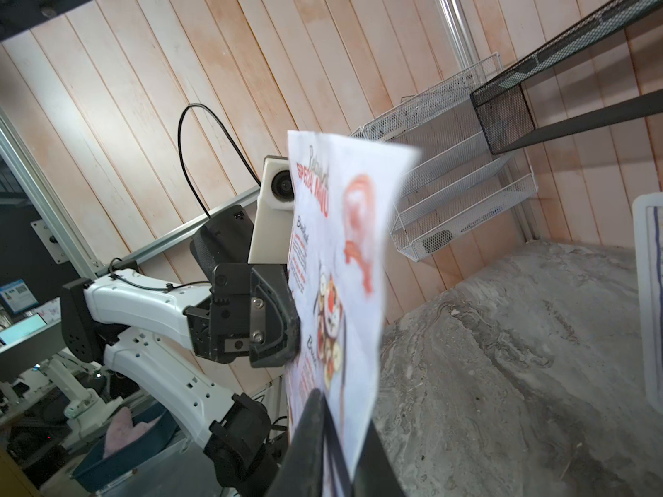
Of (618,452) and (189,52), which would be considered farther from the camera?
(189,52)

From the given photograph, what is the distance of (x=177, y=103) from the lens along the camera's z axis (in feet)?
2.101

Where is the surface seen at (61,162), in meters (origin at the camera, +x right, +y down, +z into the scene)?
(-0.592, -0.176, 0.619)

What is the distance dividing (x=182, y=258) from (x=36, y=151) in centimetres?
36.0

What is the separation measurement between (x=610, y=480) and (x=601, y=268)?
38.0cm

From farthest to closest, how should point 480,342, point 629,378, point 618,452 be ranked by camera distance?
point 480,342
point 629,378
point 618,452

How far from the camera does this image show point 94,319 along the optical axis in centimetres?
40.2

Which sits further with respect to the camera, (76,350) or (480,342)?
(480,342)

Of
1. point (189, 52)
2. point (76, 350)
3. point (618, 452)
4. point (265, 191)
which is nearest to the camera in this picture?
point (265, 191)

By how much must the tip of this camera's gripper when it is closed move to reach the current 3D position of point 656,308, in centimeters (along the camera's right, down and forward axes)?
(29.3, 0.2, 15.1)

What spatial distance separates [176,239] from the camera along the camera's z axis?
65.2 centimetres

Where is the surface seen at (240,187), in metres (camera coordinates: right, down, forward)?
(-0.221, -0.138, 0.680)

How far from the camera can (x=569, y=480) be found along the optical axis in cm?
27.8

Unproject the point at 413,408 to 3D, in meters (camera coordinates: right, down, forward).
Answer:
(0.133, 0.242, 0.450)

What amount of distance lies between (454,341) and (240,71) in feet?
2.368

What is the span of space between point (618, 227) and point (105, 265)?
3.626 feet

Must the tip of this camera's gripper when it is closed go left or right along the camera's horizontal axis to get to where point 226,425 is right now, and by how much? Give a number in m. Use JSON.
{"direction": "left", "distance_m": 0.152}

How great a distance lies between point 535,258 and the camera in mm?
639

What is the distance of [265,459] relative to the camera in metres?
0.422

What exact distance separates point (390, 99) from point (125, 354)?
0.716 m

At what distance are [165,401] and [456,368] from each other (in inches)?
17.99

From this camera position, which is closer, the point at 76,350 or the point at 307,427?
the point at 307,427

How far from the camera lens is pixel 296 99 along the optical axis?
66.7 cm

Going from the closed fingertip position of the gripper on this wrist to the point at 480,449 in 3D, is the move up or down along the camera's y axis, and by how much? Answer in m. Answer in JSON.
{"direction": "down", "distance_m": 0.185}

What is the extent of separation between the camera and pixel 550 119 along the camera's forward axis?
56.4 cm

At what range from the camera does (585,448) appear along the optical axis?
11.58 inches

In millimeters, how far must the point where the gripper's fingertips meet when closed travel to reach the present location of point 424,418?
404
